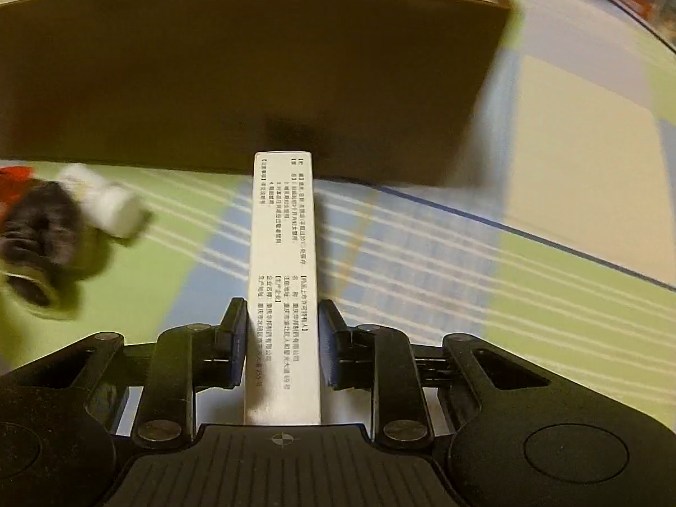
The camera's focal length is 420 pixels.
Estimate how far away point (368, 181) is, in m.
0.227
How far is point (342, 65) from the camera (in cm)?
16.0
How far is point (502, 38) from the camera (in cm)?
13.4
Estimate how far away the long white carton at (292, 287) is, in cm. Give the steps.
Real size ~ 2.3 cm
Edges: (247, 288), (317, 287)
Apparent size = sqrt((317 - 247)**2 + (288 - 287)**2) = 70 px
Distance from the camera = focal length * real size / apparent size = 420 * 2.3 / 70 = 13.8 cm
